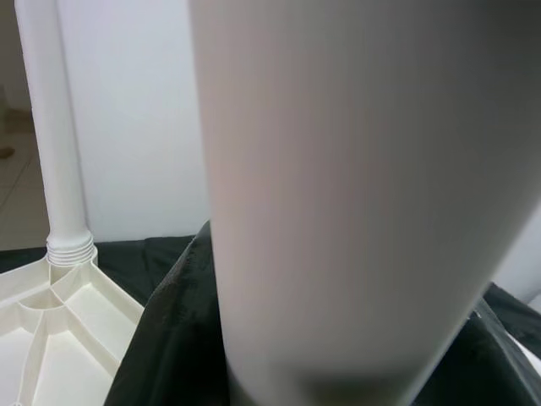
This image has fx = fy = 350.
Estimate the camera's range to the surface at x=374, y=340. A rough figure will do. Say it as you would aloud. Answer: six centimetres
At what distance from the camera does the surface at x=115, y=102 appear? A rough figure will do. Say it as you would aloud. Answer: forty-nine centimetres
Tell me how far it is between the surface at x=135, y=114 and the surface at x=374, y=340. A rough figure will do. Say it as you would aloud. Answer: fifty-two centimetres
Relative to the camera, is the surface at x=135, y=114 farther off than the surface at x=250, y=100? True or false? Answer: true
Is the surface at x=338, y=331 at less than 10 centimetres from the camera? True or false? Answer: true
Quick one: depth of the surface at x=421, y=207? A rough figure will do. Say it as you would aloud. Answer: five centimetres
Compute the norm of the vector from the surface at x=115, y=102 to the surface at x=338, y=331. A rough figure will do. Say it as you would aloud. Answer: fifty-one centimetres
